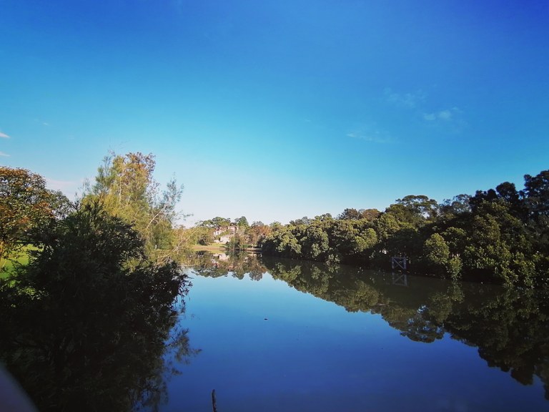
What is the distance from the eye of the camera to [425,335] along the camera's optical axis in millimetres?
14086

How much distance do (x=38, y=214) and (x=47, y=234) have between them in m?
7.03

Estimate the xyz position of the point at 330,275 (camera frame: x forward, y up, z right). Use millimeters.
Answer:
(35531, -7798, 6343)

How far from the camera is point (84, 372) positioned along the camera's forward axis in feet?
20.5

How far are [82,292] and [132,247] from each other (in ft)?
5.42

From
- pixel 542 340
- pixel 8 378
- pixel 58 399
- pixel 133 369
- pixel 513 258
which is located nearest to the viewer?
pixel 8 378

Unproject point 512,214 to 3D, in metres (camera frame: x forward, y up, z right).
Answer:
(29.62, -0.84, 22.40)

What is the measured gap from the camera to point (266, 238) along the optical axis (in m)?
67.4

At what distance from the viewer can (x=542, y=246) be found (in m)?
25.9

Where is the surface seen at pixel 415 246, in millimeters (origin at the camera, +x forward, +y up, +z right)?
(34156, -4389, 15341)

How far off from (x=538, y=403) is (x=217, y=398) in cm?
803

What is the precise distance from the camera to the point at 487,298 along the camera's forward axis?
2167cm

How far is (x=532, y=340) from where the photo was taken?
12.8m

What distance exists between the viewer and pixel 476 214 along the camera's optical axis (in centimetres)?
2895

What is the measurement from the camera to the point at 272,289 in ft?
87.6

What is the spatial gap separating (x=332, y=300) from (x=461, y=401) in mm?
13897

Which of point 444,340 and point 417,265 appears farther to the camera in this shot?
point 417,265

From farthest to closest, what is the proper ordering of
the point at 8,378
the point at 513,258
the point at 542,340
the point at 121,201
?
the point at 513,258
the point at 121,201
the point at 542,340
the point at 8,378

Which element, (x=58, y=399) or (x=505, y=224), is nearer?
(x=58, y=399)

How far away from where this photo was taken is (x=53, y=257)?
225 inches

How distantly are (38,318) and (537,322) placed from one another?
66.5 feet

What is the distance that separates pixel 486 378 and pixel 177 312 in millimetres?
13686

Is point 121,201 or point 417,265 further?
point 417,265
